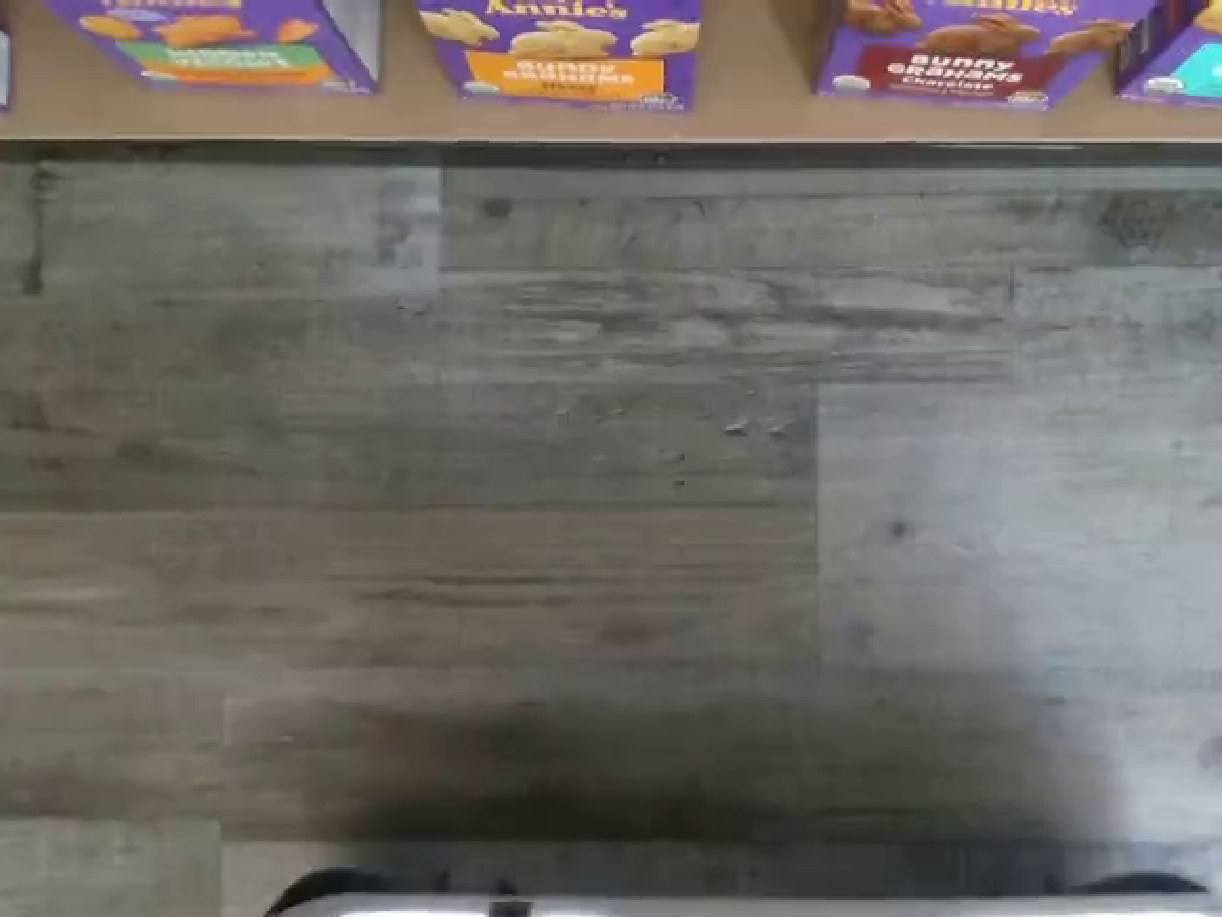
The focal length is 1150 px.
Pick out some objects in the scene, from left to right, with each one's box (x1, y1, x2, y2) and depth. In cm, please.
purple snack box: [416, 0, 701, 111]; 59.2 cm
purple snack box: [819, 0, 1153, 111]; 59.7 cm

